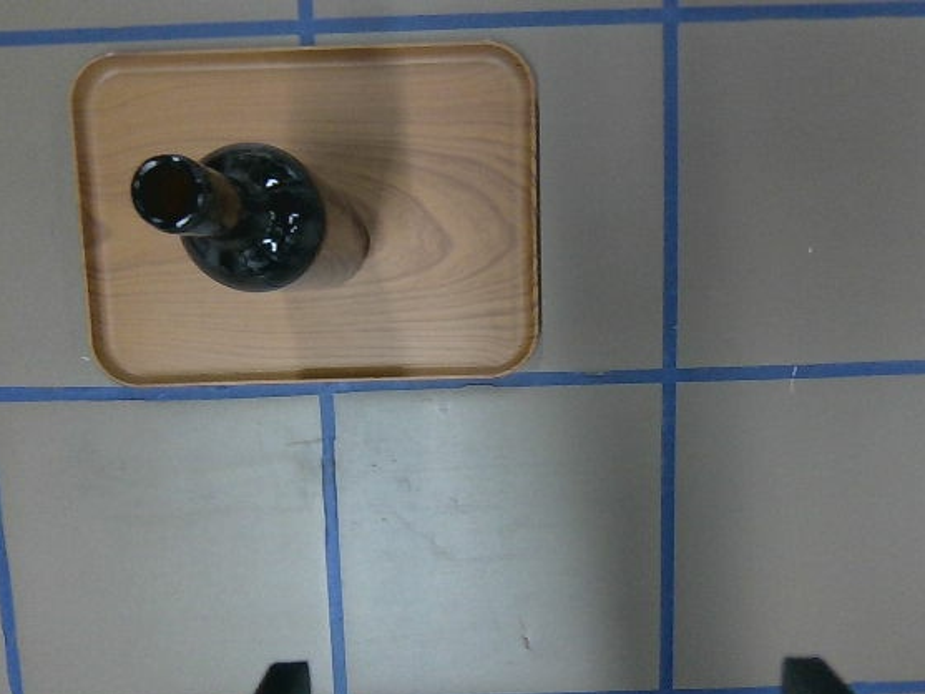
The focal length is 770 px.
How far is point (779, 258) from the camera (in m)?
0.529
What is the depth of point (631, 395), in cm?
54.1
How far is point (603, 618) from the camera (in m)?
0.563
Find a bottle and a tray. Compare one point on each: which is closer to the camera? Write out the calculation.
Bottle: pixel (261, 228), depth ≈ 35.0 cm
Tray: pixel (419, 131), depth ≈ 51.7 cm
Comparison: 35.0 < 51.7
Closer to the camera: bottle
